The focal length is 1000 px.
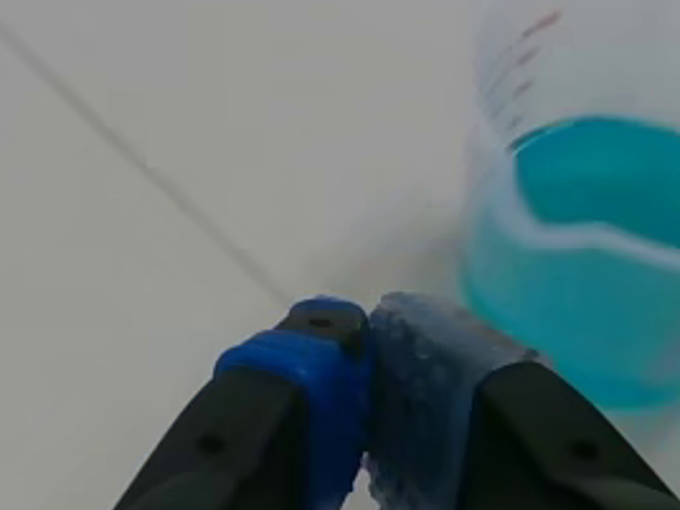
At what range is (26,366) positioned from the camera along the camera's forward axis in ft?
0.94

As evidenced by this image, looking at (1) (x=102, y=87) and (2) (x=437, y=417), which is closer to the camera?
(2) (x=437, y=417)

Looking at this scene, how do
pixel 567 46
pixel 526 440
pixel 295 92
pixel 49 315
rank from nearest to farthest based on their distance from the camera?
pixel 526 440 → pixel 567 46 → pixel 49 315 → pixel 295 92

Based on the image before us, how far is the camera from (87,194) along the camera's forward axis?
317 millimetres

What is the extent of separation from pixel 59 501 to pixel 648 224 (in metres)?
0.18

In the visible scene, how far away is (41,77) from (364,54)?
111 mm

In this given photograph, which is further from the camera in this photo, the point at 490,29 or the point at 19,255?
the point at 19,255

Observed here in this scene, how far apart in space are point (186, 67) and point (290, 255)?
8.4 centimetres

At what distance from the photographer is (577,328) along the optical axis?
25.0 centimetres

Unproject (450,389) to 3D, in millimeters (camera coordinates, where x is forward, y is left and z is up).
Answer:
(102, -11, -14)

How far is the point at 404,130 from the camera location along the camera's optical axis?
325mm

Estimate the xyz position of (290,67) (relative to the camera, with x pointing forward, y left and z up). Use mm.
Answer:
(340, 17, 63)

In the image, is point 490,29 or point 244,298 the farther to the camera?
point 244,298

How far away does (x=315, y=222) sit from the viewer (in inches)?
12.16

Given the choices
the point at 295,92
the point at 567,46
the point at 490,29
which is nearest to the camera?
the point at 490,29

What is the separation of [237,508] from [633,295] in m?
0.17

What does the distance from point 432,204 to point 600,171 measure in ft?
0.17

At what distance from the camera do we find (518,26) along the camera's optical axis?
0.832 ft

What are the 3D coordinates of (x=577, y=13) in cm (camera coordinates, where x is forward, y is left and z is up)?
(26.1, -6.0, 6.1)

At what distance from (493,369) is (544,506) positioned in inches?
0.74

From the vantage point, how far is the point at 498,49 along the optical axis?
0.25 m

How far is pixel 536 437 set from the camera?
88 millimetres

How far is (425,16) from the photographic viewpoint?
350 mm
